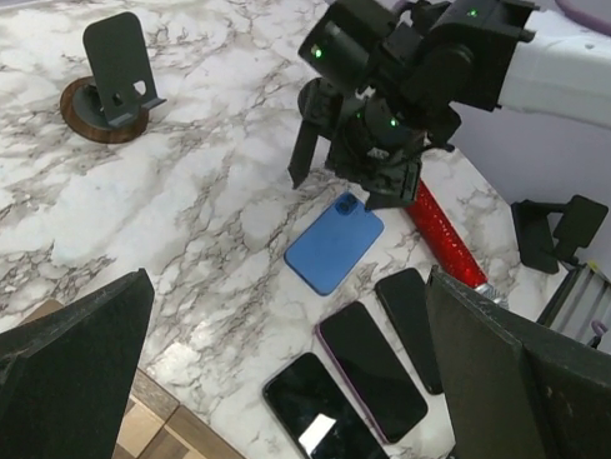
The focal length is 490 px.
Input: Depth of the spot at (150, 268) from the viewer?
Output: 0.491 m.
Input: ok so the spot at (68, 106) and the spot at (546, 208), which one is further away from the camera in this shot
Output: The spot at (546, 208).
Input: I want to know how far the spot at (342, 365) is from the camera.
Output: 0.519 m.
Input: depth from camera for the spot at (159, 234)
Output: 0.512 m.
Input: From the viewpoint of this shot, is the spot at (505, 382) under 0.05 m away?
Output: No.
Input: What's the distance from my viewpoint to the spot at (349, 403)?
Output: 0.503 m.
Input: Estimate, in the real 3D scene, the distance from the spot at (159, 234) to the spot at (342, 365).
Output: 0.237 m.
